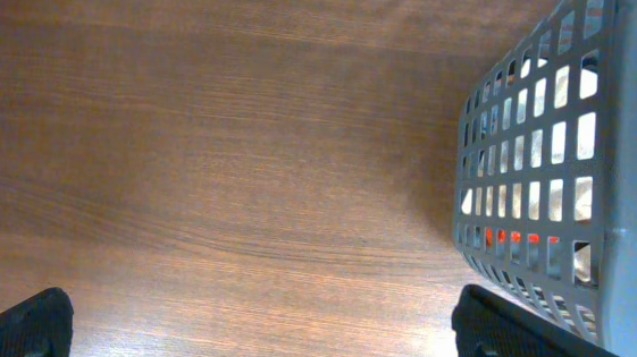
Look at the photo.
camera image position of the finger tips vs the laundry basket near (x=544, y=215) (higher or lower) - lower
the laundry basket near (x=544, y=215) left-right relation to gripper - right
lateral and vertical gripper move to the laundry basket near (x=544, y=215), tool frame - 16.2 cm to the right; 4.5 cm down
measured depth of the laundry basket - 21.8 cm
